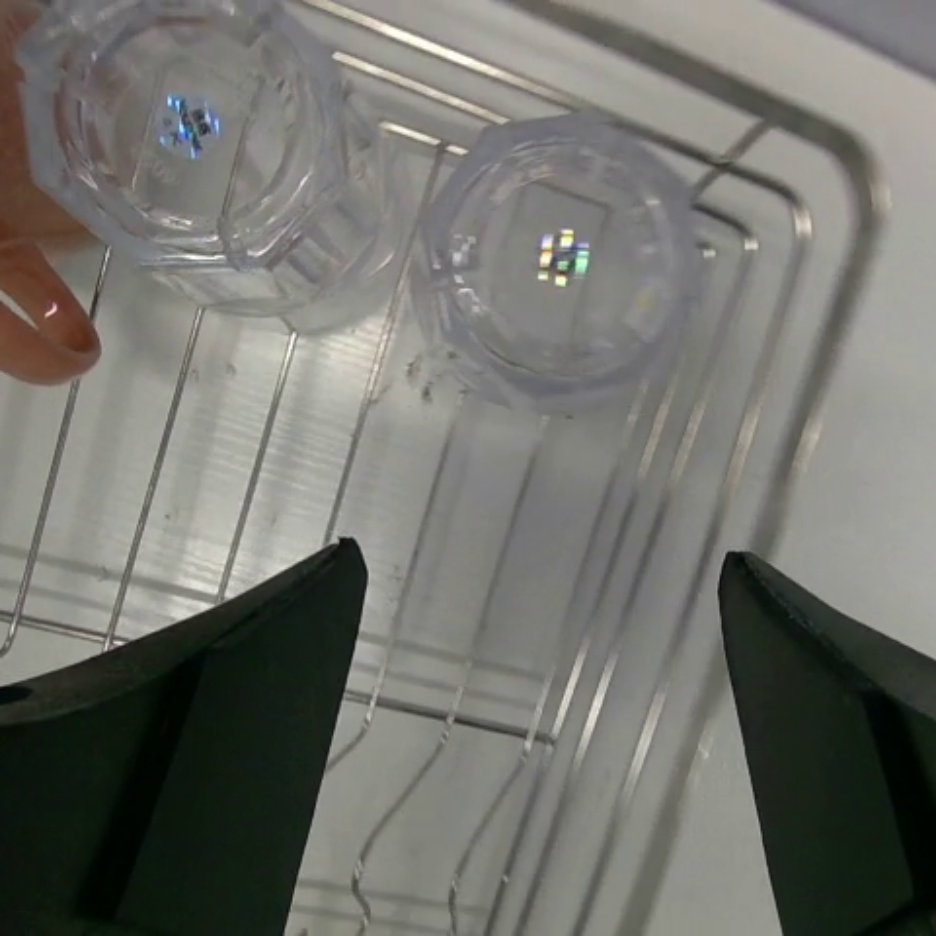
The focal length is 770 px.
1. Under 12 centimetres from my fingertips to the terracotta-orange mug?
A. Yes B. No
B
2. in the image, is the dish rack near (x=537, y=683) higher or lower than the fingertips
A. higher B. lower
B
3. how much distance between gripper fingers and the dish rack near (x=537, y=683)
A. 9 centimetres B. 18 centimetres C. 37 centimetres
B
